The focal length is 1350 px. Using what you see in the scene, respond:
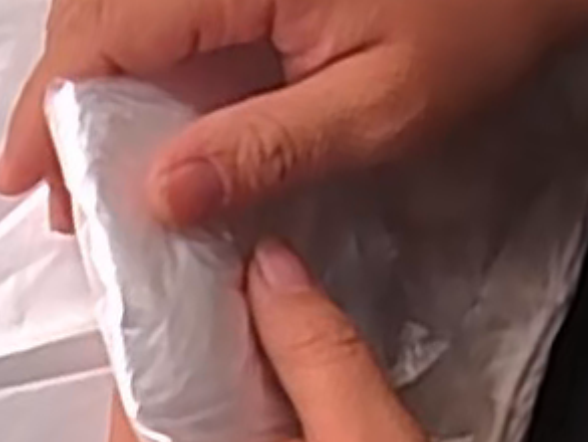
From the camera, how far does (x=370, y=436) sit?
257mm

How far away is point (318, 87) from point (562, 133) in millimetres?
90

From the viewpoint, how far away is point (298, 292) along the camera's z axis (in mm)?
273

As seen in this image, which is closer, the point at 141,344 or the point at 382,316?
the point at 141,344

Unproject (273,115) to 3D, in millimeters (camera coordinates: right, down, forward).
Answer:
(-4, -21, 267)

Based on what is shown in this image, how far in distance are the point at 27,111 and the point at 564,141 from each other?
0.444ft

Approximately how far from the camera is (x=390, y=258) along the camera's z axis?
1.044 ft

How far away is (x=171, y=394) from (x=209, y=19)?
7.5 centimetres

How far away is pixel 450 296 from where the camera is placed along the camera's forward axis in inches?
12.74

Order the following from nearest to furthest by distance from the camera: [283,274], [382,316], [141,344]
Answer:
1. [141,344]
2. [283,274]
3. [382,316]

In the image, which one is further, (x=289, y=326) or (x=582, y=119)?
(x=582, y=119)

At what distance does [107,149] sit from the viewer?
0.264 metres

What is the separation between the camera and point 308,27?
27.0 cm

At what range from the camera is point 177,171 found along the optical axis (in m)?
0.261

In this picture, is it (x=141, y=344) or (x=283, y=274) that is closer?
(x=141, y=344)

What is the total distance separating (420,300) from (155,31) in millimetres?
96

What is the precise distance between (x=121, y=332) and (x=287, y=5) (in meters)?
0.073

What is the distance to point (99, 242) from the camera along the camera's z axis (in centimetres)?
25.4

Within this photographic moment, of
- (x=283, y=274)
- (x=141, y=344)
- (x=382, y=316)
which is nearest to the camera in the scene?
(x=141, y=344)

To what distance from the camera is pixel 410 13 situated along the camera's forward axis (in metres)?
0.270

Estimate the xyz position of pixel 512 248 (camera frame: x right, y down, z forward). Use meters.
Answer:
(0.052, 0.006, 0.332)

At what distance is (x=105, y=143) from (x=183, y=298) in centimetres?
3.5

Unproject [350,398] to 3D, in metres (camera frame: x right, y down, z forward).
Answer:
(0.010, 0.034, 0.260)
